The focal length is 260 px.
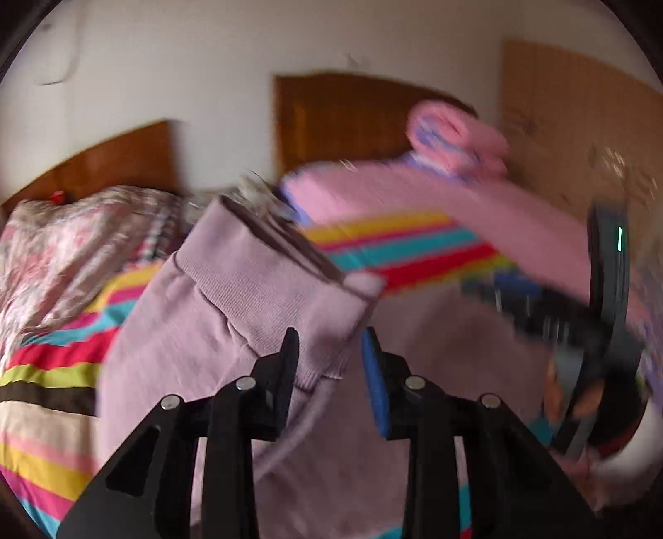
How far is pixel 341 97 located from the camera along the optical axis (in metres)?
1.016

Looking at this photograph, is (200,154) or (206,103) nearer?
(206,103)

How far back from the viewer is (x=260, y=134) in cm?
112.2

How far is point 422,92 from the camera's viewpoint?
106.2 cm

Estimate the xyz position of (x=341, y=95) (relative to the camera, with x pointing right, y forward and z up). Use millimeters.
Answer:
(49, 1009, 849)

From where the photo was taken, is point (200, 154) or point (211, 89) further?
point (200, 154)

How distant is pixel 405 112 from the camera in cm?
110.6

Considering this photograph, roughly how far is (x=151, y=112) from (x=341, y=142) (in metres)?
1.003

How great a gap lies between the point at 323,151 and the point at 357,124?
0.726 ft

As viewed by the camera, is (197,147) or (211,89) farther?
(197,147)

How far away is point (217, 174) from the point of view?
1166 millimetres

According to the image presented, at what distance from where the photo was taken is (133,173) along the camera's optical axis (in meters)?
0.949

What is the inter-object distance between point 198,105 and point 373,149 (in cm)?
92.5

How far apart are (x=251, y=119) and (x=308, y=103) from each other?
0.966 feet

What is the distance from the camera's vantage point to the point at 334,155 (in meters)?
1.175

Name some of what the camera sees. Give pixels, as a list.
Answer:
- pants (257, 298)

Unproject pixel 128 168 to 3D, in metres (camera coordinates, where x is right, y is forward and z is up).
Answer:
(-1.042, 0.921, 0.534)

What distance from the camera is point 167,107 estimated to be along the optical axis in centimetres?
86.5
